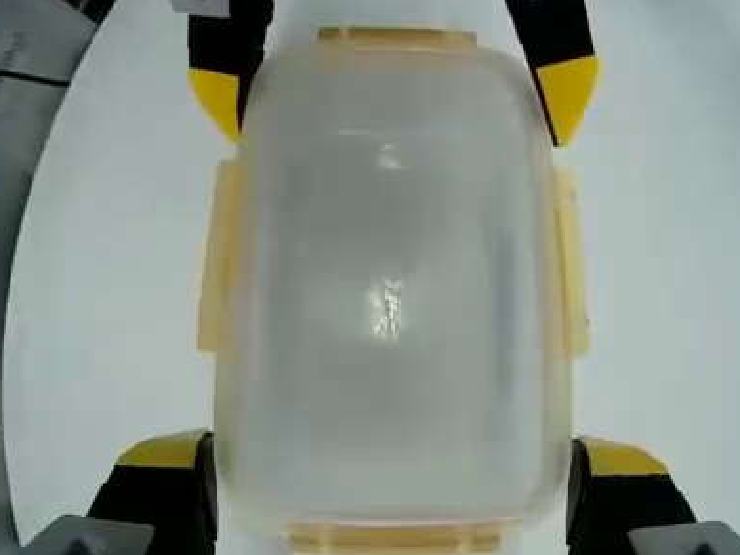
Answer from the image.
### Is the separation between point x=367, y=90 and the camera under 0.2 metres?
Yes.

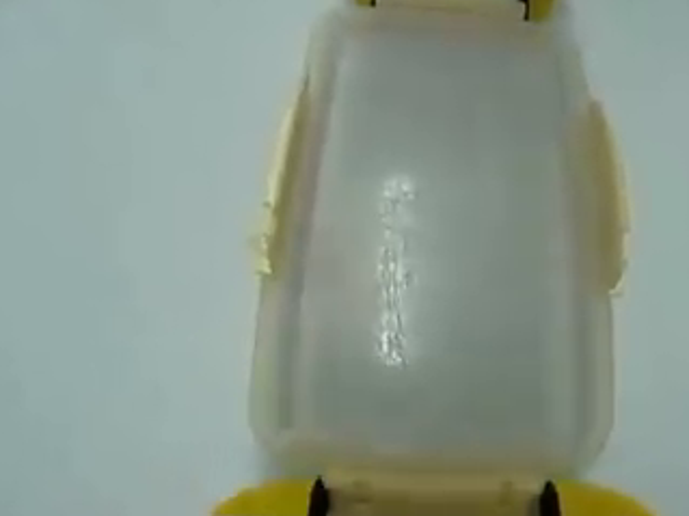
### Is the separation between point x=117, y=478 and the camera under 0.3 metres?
Yes.

